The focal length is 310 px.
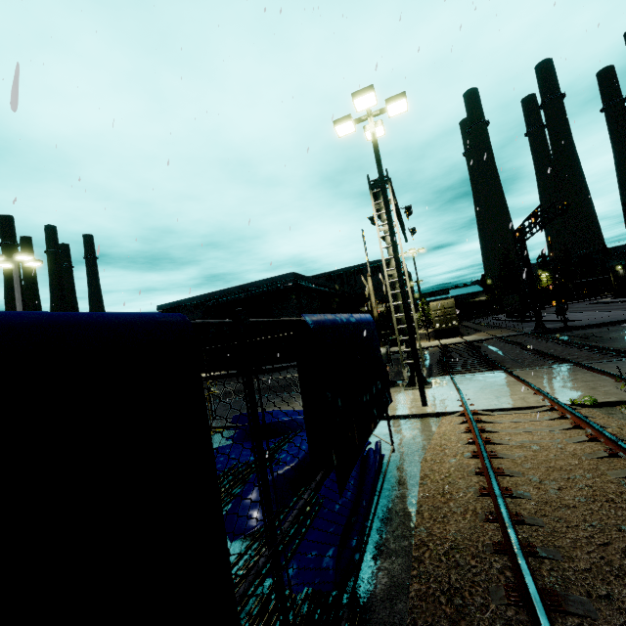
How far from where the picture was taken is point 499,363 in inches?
609

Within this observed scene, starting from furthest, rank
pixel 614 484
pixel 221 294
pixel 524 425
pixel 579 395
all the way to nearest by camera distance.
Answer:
pixel 221 294 > pixel 579 395 > pixel 524 425 > pixel 614 484

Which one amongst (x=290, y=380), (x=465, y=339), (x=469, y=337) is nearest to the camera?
(x=290, y=380)

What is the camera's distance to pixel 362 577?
148 inches

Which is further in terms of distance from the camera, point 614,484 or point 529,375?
point 529,375

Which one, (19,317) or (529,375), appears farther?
(529,375)

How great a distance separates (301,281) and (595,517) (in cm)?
3789

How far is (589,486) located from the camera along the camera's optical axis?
4.53 m

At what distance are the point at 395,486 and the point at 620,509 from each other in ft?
9.94

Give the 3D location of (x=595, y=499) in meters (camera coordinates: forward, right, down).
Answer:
(4.23, 3.81, 2.52)

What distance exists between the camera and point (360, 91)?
31.1ft

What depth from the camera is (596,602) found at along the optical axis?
2.83 m

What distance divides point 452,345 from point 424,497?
24.3 meters

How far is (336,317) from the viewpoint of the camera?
4.53 metres

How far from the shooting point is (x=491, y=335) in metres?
28.5

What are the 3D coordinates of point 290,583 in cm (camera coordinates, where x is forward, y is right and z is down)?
(224, -16, 194)

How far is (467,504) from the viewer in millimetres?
4582

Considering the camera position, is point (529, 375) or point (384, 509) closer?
point (384, 509)

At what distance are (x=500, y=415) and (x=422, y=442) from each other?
253 cm

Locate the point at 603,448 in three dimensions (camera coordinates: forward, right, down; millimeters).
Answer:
(5566, 5158, 2409)

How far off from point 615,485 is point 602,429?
1.73m

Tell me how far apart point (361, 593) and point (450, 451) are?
3818 millimetres

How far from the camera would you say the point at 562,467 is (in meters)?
5.18
